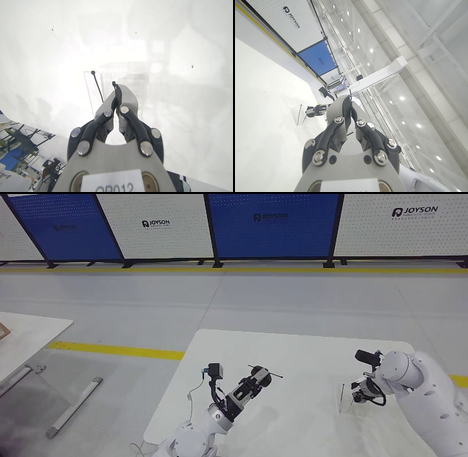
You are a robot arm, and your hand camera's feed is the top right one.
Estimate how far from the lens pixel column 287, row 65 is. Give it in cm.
Approximately 165.4 cm.
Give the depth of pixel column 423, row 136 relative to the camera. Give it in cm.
Its depth is about 357.0 cm.
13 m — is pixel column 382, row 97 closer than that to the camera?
yes
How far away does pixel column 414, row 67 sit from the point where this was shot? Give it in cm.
Roughly 268.0 cm.
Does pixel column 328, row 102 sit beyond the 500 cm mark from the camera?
no
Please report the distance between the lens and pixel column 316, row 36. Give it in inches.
80.2 in from the camera.
